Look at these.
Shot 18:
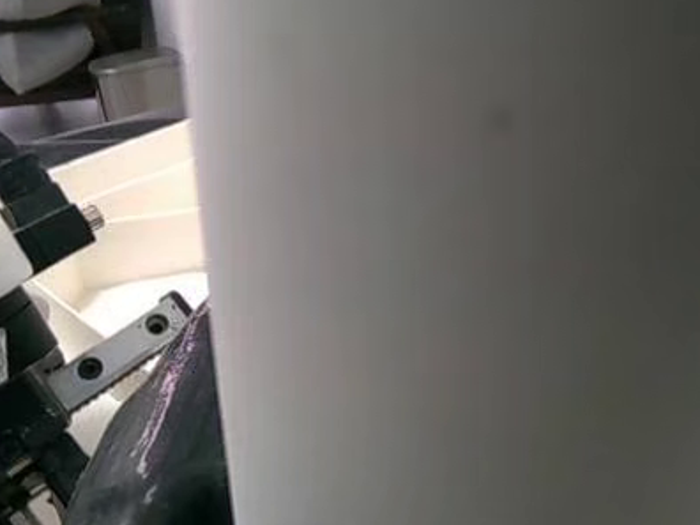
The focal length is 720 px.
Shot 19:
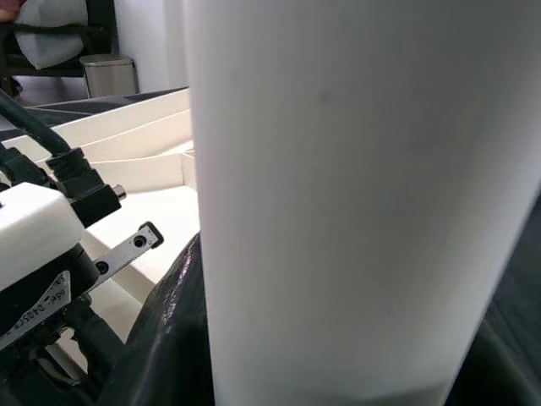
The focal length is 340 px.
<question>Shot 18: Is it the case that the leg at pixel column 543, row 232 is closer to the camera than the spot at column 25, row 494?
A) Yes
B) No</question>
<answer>A)</answer>
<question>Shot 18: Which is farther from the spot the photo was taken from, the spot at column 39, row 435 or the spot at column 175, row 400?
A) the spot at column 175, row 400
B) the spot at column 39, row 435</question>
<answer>B)</answer>
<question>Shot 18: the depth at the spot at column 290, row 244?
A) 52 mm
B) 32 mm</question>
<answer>A)</answer>
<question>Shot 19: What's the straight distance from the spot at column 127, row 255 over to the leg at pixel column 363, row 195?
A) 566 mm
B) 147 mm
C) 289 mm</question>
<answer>B)</answer>
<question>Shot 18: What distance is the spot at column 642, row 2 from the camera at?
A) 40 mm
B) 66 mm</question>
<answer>A)</answer>
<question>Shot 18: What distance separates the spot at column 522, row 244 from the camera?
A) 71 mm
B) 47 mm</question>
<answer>B)</answer>
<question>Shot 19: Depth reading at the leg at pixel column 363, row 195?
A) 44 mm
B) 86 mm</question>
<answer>A)</answer>
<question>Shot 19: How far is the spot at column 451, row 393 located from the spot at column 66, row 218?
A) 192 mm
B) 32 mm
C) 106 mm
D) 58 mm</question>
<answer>C)</answer>
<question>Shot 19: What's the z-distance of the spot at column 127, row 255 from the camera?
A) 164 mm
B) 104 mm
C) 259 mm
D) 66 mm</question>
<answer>A)</answer>
